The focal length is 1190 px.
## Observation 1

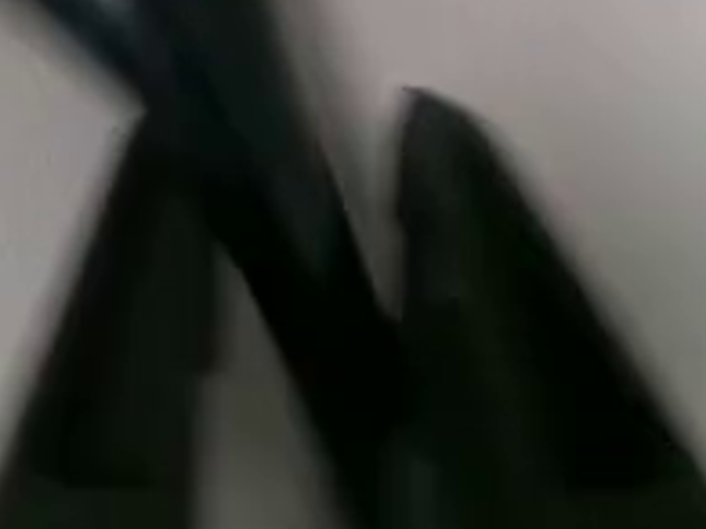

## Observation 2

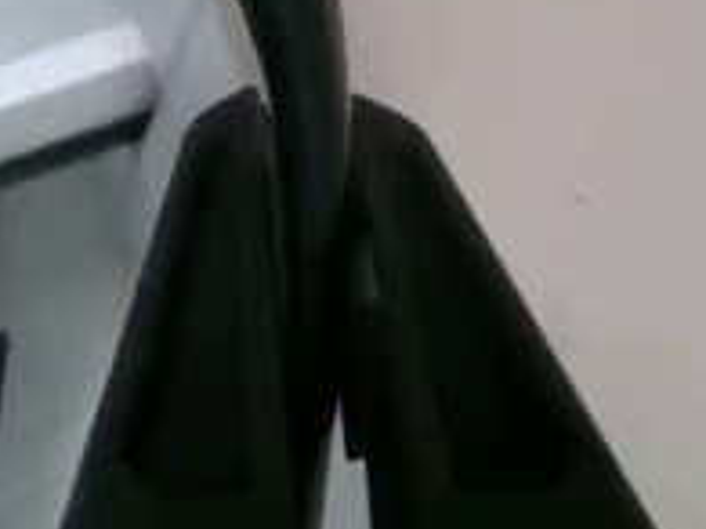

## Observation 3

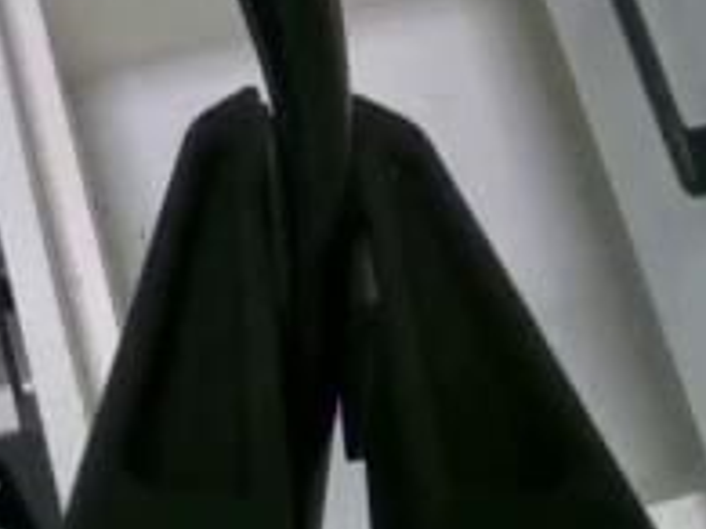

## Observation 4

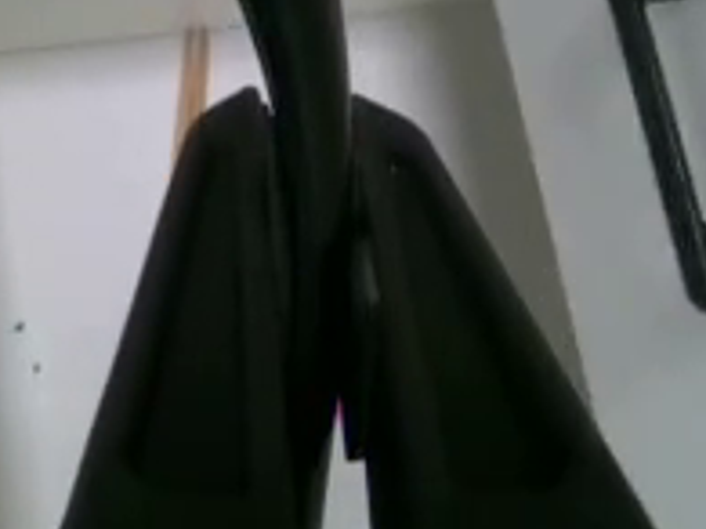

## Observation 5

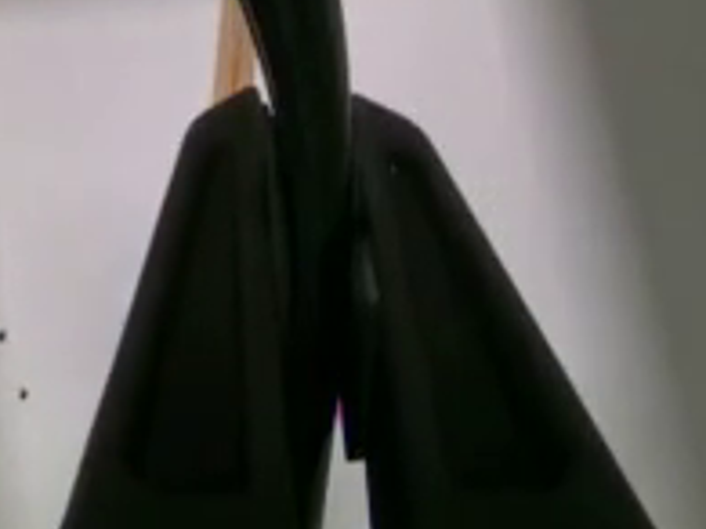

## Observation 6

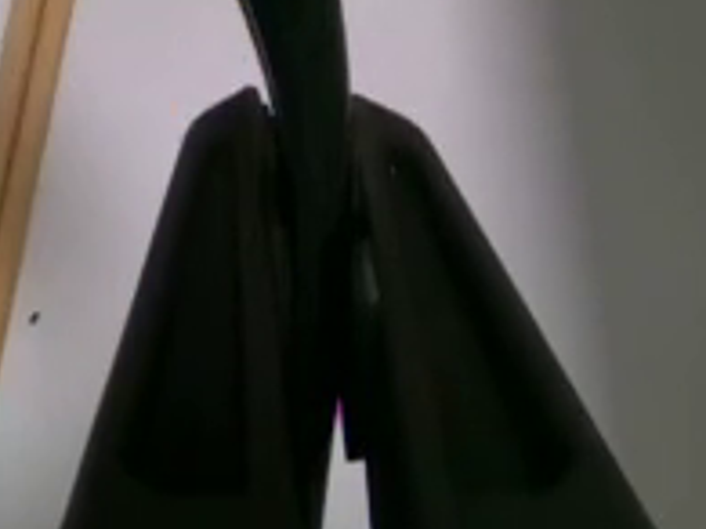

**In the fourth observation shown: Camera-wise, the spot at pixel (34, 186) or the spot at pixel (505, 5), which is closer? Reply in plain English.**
Looking at the spot at pixel (34, 186) and the spot at pixel (505, 5), what sits nearer the lens is the spot at pixel (505, 5).

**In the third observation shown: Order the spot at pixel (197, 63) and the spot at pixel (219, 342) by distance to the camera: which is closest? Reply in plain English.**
In the comparison between the spot at pixel (197, 63) and the spot at pixel (219, 342), the closer to the camera is the spot at pixel (219, 342).

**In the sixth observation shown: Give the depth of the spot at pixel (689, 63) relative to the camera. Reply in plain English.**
The spot at pixel (689, 63) lies at roughly 0.33 m from the camera.

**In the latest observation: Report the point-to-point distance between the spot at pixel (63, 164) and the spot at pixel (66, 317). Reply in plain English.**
The real-world distance between the spot at pixel (63, 164) and the spot at pixel (66, 317) is approximately 0.03 m.

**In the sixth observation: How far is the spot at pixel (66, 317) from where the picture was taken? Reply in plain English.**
The z-distance from the camera to the spot at pixel (66, 317) is 0.26 m.

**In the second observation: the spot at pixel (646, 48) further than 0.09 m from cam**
Yes.

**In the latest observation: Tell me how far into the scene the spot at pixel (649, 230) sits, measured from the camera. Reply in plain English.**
Measured from the camera, the spot at pixel (649, 230) is 0.32 m away.

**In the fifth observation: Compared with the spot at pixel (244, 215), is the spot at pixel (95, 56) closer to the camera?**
No.

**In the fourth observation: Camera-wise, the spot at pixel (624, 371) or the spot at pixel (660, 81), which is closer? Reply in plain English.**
Of the spot at pixel (624, 371) and the spot at pixel (660, 81), nearest the camera position is the spot at pixel (660, 81).

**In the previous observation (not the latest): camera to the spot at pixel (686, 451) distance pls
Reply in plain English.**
Seen from the camera, the spot at pixel (686, 451) lies at a depth of 0.42 m.

